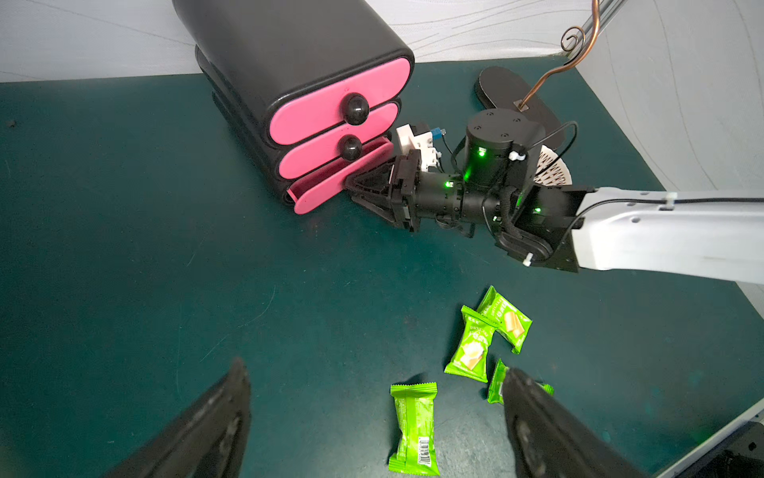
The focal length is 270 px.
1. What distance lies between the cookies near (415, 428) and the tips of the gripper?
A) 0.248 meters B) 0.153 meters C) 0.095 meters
A)
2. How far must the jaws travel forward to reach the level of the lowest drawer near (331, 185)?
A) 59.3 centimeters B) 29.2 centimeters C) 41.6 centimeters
B)
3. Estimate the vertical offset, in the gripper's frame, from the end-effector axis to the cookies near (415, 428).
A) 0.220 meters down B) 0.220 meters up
A)
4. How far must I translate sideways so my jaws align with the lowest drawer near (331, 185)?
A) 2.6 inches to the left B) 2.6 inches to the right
A)
